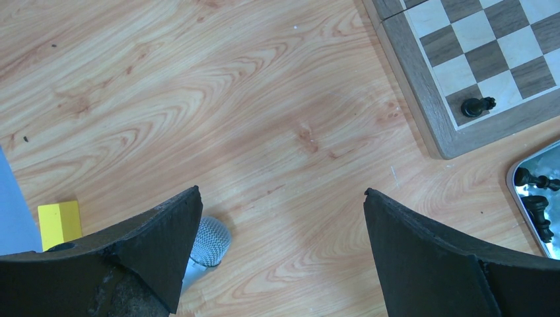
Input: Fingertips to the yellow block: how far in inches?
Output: 11.1 inches
